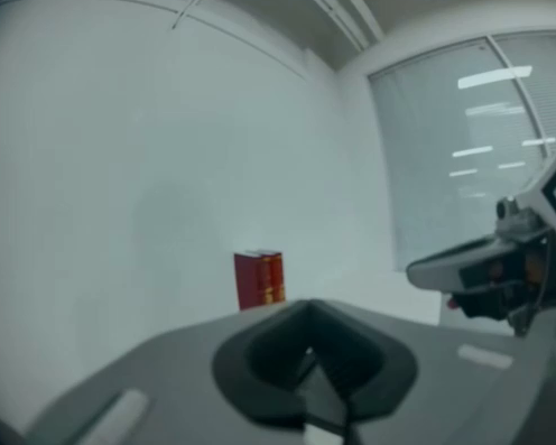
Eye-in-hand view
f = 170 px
Depth to the spot at <406, 228>, please.
A) 55.2 cm B) 151.1 cm C) 91.3 cm
C) 91.3 cm
Depth to the spot at <452, 230>, please.
A) 39.0 cm B) 68.9 cm
B) 68.9 cm
Depth to the spot at <381, 294>, please.
A) 67.3 cm B) 146.7 cm C) 30.9 cm
A) 67.3 cm
Depth to the spot at <398, 140>, please.
A) 92.1 cm B) 42.7 cm
A) 92.1 cm
Depth to the spot at <420, 167>, please.
A) 119.9 cm B) 82.3 cm
B) 82.3 cm
Depth to the spot at <385, 242>, please.
A) 101.3 cm B) 48.5 cm
A) 101.3 cm
